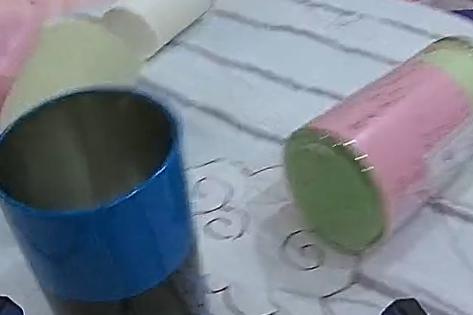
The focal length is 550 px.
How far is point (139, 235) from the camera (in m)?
0.16
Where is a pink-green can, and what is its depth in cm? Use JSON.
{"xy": [363, 166], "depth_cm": 21.9}
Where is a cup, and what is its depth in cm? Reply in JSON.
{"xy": [87, 182], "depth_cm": 19.4}
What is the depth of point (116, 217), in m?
0.15
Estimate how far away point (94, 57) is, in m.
0.32
